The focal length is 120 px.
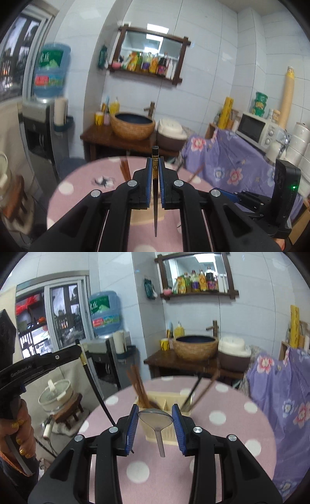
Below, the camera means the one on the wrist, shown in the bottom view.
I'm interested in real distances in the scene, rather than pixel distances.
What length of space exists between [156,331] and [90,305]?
26.61 inches

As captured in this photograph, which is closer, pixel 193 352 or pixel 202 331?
pixel 193 352

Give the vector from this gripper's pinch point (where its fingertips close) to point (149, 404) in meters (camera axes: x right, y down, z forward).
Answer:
(-0.019, 0.043, 0.212)

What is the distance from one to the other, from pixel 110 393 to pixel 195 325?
1106mm

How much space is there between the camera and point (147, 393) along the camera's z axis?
342 mm

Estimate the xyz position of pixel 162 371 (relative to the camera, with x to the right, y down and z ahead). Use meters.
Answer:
(0.066, -0.048, 1.042)

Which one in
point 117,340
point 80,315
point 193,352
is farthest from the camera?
point 80,315

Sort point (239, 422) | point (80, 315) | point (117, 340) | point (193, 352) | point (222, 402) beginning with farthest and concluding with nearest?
point (80, 315), point (117, 340), point (193, 352), point (222, 402), point (239, 422)

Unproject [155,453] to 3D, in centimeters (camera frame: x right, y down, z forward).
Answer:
(-0.1, 23.7, 31.3)

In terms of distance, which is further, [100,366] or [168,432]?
[100,366]

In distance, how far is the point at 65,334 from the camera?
868 millimetres

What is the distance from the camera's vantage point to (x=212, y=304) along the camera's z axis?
86.8 cm

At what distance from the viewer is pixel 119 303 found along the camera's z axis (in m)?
0.917

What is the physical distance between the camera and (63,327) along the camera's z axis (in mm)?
837

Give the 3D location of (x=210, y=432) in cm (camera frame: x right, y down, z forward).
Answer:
(18.9, 18.9, 34.8)

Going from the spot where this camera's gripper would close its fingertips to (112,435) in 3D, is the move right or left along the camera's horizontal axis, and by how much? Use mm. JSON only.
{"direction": "left", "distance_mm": 30}

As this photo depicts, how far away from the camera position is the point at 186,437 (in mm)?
72

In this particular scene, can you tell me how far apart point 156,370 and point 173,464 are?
0.815 meters

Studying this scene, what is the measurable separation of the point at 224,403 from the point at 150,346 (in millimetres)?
824

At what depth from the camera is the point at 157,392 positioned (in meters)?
0.597

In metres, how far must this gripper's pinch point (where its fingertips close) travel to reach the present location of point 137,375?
0.203

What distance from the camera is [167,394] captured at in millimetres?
330

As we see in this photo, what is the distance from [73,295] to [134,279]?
676mm

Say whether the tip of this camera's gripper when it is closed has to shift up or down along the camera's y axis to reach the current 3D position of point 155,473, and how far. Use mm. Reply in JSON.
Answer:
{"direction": "down", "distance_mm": 233}

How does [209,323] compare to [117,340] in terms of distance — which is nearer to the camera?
[117,340]

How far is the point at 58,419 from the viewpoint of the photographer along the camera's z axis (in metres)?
0.449

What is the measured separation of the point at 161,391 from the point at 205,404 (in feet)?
0.745
